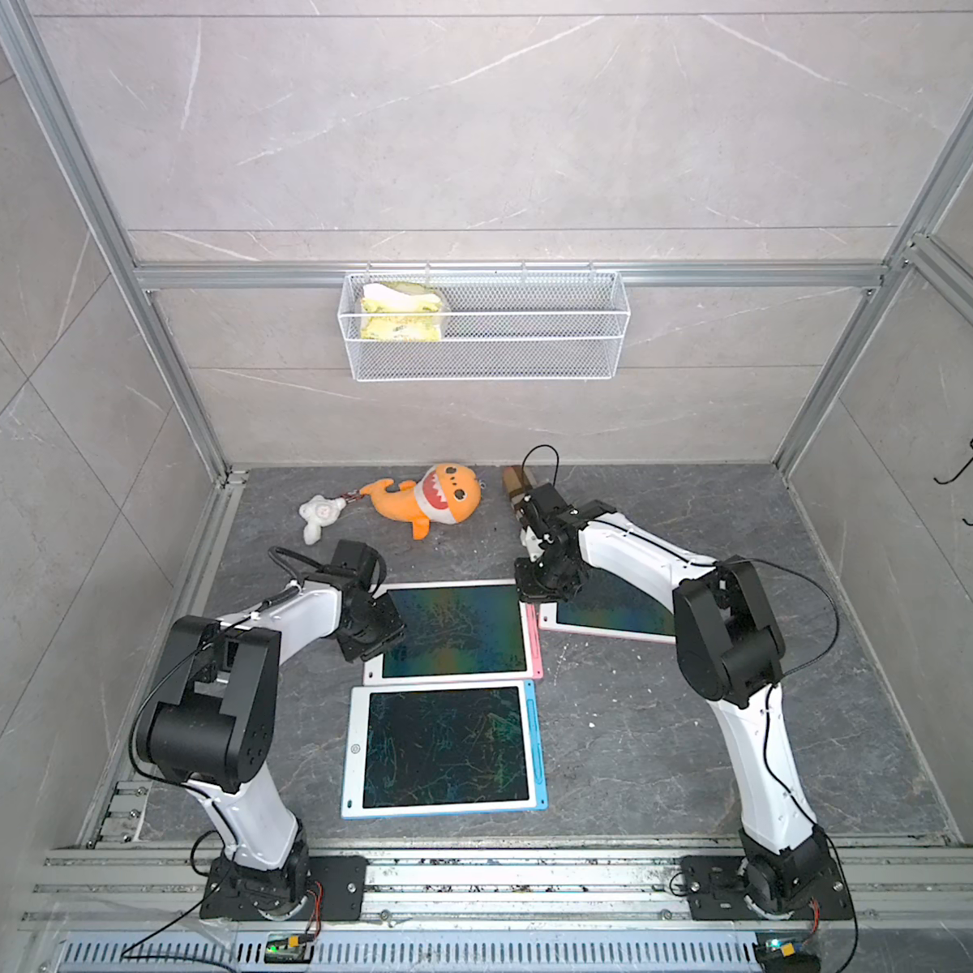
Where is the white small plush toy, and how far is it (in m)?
(318, 513), 1.100 m
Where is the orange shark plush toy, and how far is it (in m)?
(444, 493), 1.071 m
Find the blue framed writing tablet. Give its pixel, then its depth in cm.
(418, 749), 86.0 cm
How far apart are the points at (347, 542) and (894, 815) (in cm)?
83.9
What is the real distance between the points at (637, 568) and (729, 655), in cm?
13.4
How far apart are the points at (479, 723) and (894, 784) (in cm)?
59.4
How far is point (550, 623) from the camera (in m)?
1.00
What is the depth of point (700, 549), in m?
1.10
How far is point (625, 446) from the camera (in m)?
1.23
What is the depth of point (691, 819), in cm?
80.6
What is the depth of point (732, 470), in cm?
122.8
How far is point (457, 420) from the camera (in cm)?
117.4
